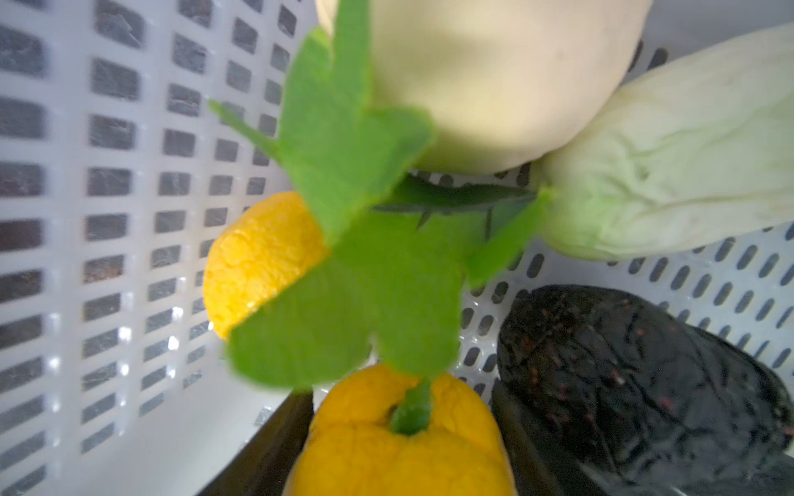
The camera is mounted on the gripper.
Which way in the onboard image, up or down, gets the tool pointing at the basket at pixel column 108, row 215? up
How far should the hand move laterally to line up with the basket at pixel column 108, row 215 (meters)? 0.070 to the left
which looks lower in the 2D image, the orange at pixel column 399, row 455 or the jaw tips the orange at pixel column 399, row 455
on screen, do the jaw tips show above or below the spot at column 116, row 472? above
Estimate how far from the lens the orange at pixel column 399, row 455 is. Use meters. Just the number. 0.062
